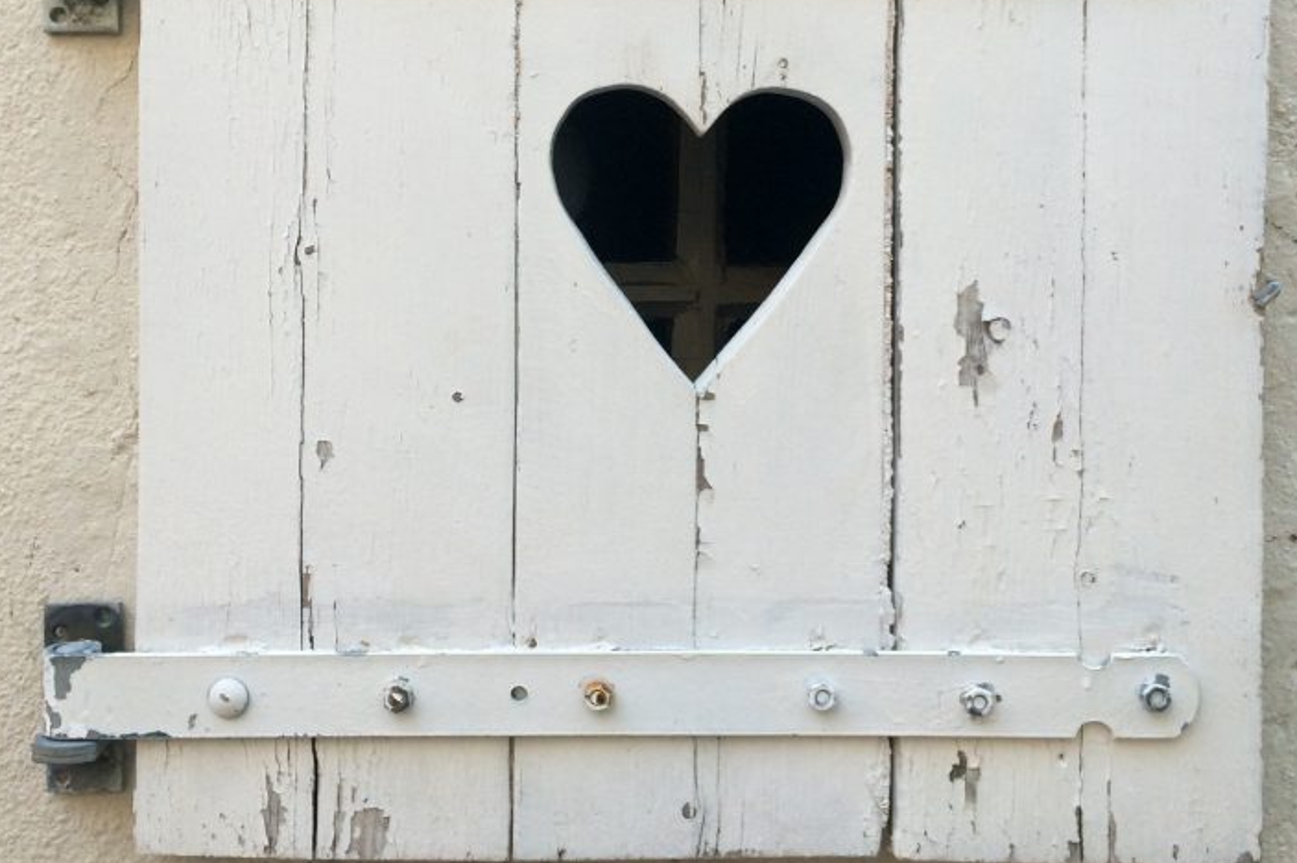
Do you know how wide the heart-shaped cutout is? 14.8 cm
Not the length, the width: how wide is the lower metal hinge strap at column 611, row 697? 3.7 cm
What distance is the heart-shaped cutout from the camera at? 112.4 cm
